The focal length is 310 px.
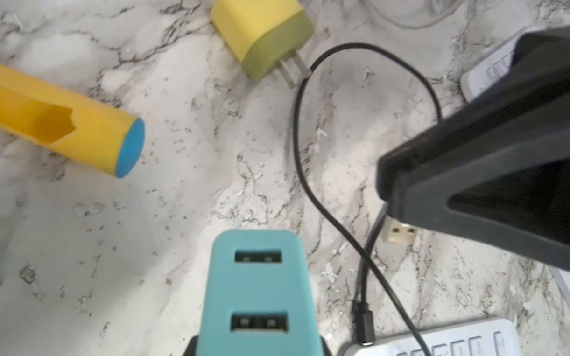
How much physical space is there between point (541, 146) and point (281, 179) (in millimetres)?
115

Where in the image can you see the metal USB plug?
(401,233)

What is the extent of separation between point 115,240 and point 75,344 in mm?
42

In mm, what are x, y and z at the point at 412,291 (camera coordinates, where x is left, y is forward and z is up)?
(-82, 219, -70)

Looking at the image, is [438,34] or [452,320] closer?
[452,320]

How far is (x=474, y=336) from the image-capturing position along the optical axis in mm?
234

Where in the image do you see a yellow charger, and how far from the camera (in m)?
[258,19], 0.163 m

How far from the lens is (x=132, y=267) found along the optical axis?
140 millimetres

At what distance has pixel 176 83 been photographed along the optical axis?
0.164 metres

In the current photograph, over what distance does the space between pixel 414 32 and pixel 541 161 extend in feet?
0.635

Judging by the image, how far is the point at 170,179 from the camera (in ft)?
0.508

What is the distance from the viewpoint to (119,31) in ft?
0.503

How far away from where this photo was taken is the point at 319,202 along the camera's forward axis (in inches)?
7.65

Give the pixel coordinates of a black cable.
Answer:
[296, 145]

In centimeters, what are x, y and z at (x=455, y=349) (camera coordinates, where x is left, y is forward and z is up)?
(-11.0, 22.4, -10.5)

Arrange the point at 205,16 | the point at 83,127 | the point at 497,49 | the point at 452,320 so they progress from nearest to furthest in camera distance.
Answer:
the point at 83,127
the point at 205,16
the point at 452,320
the point at 497,49

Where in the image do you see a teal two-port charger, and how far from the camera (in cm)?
(258, 312), 7.1 cm

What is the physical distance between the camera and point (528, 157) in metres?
0.103

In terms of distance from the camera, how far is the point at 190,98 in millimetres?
166

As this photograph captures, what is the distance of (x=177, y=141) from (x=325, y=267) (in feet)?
0.355

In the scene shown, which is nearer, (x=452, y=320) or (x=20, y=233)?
(x=20, y=233)
